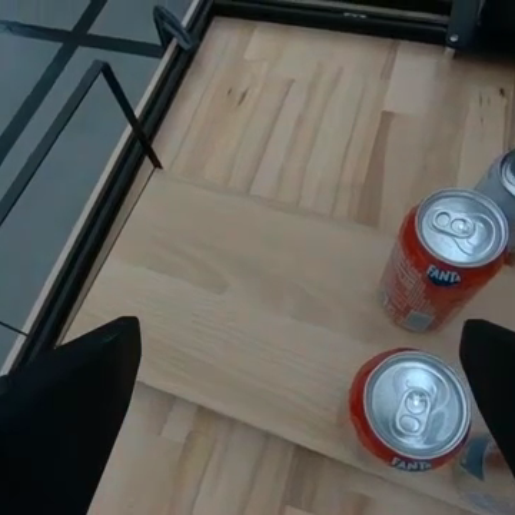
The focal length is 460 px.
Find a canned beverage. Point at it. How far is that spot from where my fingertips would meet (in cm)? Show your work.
Where the fingertips would meet: pixel (306, 342), depth ≈ 11.0 cm
Canned beverage: pixel (452, 238), depth ≈ 28.0 cm
Ahead = object depth − fingertip depth = 28.0 − 11.0 = 17.0 cm
Right of the fingertips ≈ 10.5 cm
Down from the fingertips ≈ -3.3 cm
Straight-line distance = √(ahead² + right² + down²) = √(17.0² + 10.5² + (-3.3)²) = 20.3 cm
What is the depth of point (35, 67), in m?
1.837
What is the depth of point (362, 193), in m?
0.491
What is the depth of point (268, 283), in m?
0.409
